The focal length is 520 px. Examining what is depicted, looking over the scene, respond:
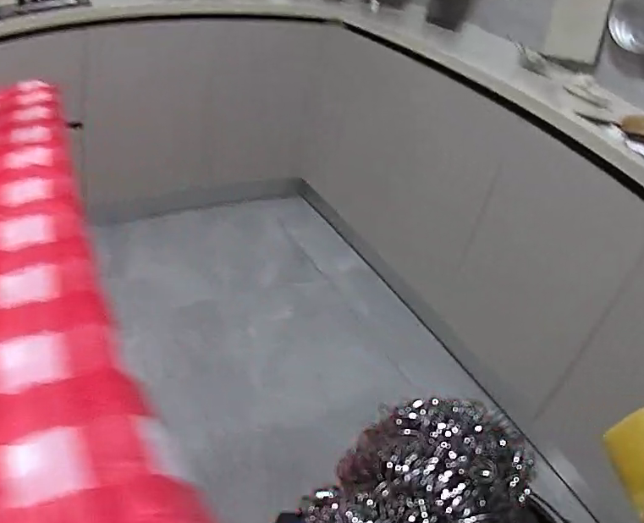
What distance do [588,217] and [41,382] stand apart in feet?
3.703

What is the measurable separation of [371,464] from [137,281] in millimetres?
1637

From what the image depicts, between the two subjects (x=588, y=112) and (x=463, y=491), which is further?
(x=588, y=112)

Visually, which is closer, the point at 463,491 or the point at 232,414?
the point at 463,491

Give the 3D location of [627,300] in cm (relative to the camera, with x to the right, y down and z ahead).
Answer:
(66.0, 5.7, 98.6)

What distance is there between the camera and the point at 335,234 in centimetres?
203.1

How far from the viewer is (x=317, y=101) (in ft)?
6.440

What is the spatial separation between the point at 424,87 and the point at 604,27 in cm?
68.3

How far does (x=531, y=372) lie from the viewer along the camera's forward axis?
1.265 m

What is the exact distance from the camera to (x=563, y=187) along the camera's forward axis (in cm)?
110.2

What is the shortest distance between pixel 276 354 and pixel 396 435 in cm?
137.7

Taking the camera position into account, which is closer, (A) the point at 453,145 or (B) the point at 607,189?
(B) the point at 607,189

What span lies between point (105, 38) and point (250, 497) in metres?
1.399

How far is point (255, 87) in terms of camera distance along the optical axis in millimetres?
1819

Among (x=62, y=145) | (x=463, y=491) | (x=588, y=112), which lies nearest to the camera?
(x=463, y=491)

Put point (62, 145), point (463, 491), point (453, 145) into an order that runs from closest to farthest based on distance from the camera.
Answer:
point (463, 491) < point (62, 145) < point (453, 145)

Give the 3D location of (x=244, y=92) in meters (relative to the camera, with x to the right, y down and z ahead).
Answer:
(-0.290, -0.626, 1.813)

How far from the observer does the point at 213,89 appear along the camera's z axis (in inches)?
68.58

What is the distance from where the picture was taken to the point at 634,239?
955 mm

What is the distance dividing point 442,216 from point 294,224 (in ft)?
2.362

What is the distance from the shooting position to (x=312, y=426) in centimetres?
126.8

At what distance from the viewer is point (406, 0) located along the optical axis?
7.292 feet

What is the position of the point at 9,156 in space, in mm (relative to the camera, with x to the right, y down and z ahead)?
(-246, -98, 351)
